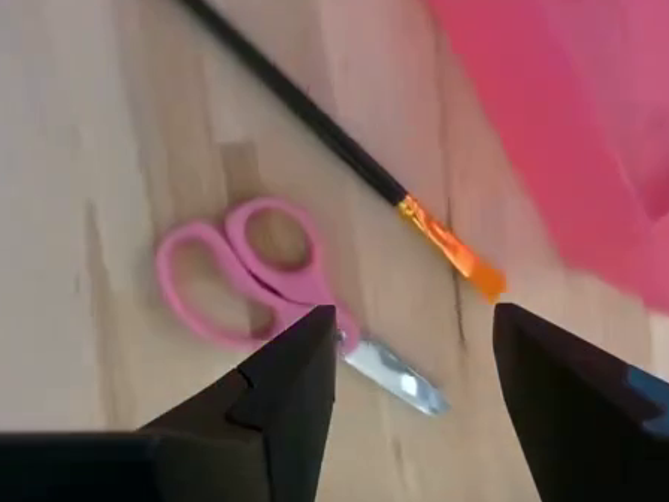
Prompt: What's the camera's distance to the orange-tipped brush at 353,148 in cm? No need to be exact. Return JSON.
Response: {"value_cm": 18}

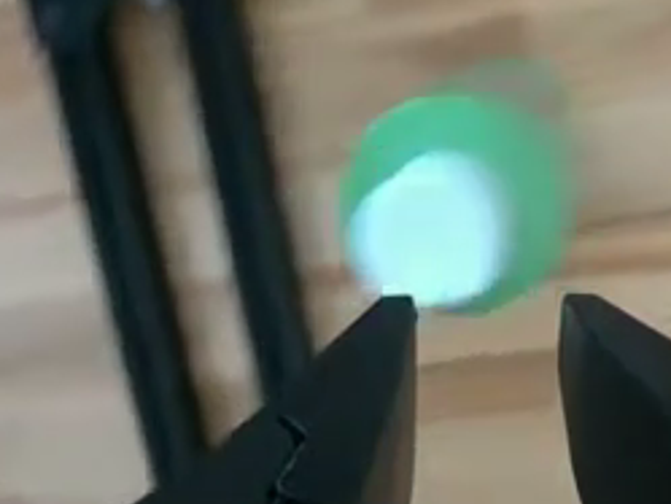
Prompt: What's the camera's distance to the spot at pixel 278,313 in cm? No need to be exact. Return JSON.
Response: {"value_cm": 34}

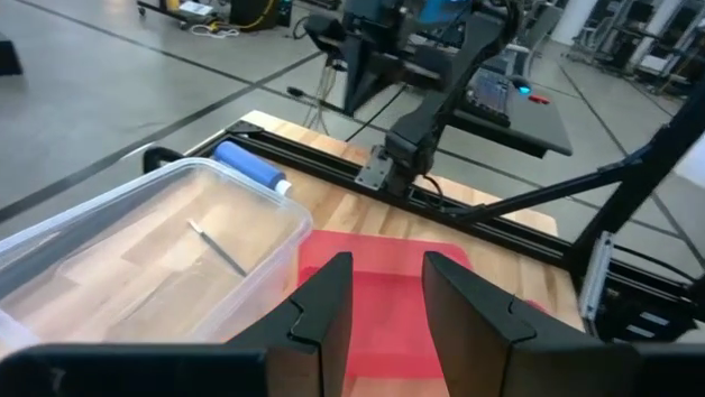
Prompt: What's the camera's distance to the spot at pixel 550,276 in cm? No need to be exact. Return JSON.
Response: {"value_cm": 65}

